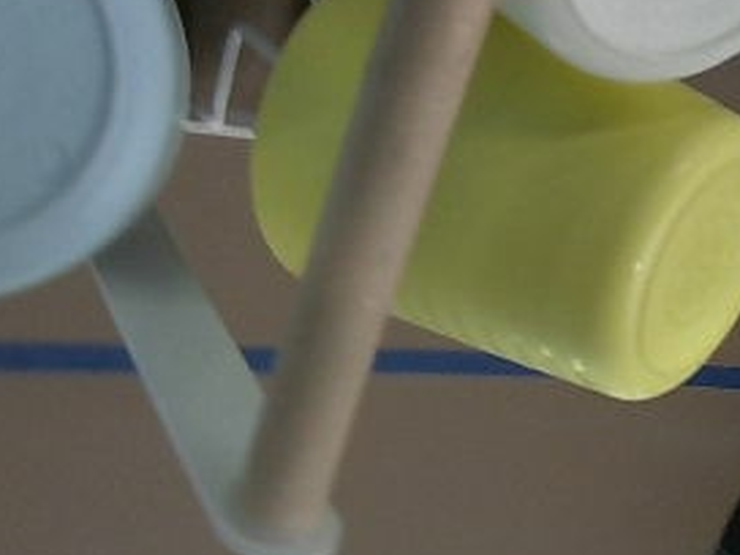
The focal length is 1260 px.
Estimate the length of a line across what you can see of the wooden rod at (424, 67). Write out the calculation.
Actual size ≈ 1.2 cm
Endpoints: (377, 51), (465, 81)
Size in pixels = √((465 − 377)² + (81 − 51)²) = 93 px
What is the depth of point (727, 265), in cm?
24.0
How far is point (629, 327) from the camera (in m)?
0.221
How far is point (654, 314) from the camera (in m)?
0.224
